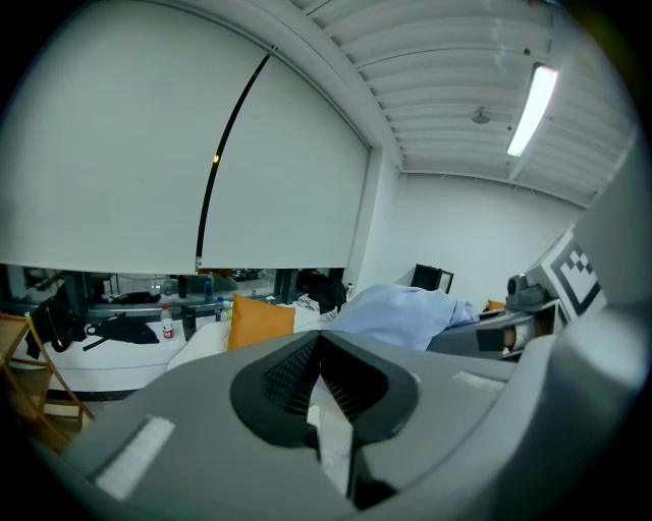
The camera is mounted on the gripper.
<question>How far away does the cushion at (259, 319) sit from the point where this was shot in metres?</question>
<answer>0.70</answer>
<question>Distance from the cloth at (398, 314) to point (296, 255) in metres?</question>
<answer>1.24</answer>
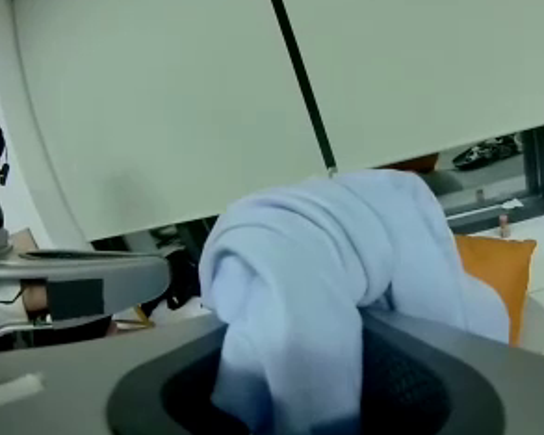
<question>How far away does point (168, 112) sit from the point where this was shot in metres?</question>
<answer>1.10</answer>
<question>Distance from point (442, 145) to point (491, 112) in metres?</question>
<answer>0.19</answer>
